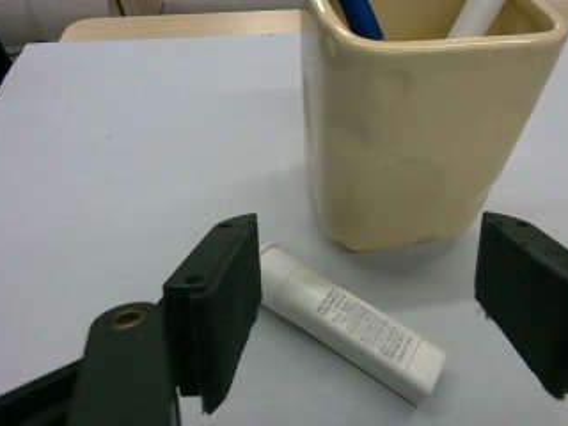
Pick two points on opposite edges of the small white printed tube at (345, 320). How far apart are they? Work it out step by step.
Physical size ≈ 2.2 cm
Edge pixels: (329, 347), (359, 300)
Size in the image = √((359 − 329)² + (347 − 300)²) = 56 px
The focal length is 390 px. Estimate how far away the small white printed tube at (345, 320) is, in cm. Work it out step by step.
Distance = focal length × physical size ÷ size in the image = 390 × 2.2 ÷ 56 = 15.3 cm
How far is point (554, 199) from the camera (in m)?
0.233
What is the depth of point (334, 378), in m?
0.160
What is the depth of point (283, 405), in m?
0.152
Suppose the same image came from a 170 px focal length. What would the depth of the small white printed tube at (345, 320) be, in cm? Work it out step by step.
Distance = focal length × physical size ÷ size in the image = 170 × 2.2 ÷ 56 = 6.7 cm
